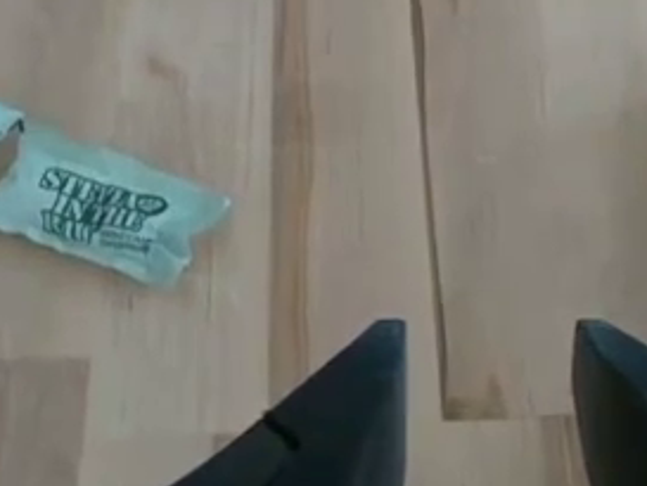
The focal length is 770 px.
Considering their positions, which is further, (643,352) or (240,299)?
(240,299)

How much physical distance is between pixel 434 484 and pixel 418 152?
9.3cm

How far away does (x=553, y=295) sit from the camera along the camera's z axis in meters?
0.209

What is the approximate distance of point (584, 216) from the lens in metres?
0.218

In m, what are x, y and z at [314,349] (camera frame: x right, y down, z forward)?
(-0.002, 0.027, 0.202)

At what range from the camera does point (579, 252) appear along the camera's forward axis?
0.213 m

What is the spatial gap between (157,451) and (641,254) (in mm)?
140

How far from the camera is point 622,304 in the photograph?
0.681 ft

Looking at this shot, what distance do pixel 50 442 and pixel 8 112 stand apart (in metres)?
0.088

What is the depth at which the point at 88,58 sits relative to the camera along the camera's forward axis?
236 mm

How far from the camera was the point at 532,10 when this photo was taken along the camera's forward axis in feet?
0.811

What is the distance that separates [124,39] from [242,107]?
4.2cm

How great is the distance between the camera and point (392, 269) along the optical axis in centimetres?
21.1

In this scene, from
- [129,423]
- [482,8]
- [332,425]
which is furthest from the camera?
[482,8]

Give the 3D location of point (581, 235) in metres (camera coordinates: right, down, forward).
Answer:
(0.075, -0.002, 0.215)

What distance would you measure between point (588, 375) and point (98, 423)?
5.19 inches

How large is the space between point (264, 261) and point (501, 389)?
7.1cm

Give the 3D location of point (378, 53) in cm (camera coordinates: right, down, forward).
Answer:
(1.7, -5.9, 23.9)

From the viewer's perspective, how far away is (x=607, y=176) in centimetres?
22.4

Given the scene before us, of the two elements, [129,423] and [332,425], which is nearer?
[332,425]

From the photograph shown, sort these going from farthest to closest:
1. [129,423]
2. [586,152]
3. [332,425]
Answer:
[586,152]
[129,423]
[332,425]

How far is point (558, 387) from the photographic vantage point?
0.198 m

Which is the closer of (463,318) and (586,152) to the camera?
(463,318)
